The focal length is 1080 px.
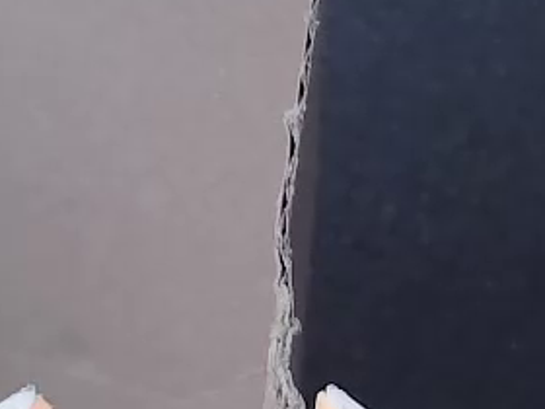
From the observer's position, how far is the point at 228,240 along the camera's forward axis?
19.2cm

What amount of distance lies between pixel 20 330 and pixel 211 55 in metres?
0.082

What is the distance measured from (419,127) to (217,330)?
15.3 centimetres

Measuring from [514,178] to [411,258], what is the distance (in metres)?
0.041

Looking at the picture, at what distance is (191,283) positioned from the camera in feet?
0.656

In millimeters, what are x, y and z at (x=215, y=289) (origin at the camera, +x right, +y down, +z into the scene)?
(-11, 16, 199)

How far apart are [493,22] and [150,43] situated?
0.196 m

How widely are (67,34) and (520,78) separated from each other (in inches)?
7.69

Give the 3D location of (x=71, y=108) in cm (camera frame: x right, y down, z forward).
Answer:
(-3.5, -1.7, 18.6)

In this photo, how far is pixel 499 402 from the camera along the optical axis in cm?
30.5

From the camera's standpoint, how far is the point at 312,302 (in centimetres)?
32.6

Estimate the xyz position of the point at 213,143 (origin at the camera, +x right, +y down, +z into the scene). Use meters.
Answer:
(-0.010, -0.010, 0.182)

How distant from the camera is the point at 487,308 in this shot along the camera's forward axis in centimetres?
31.4

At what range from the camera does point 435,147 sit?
0.334m

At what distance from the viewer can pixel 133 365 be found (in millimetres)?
216

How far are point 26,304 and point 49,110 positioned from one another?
0.159ft

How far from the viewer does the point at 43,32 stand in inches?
7.03

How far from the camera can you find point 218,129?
18.0 cm
